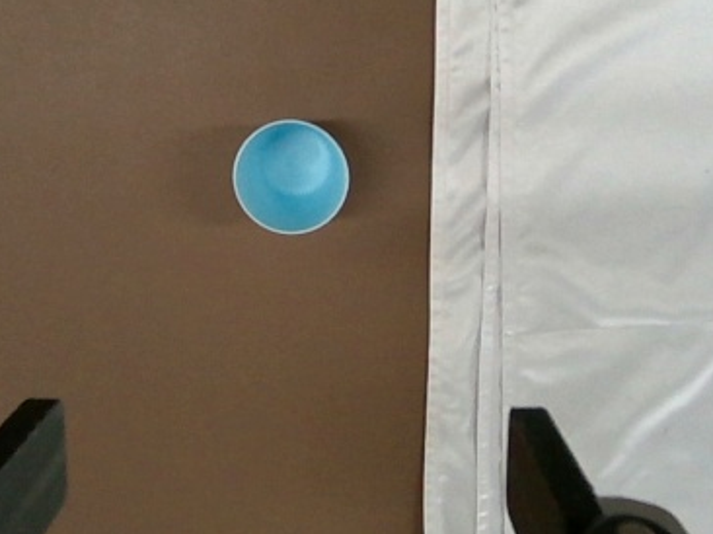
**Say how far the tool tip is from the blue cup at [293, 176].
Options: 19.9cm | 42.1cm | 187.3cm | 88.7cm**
42.1cm

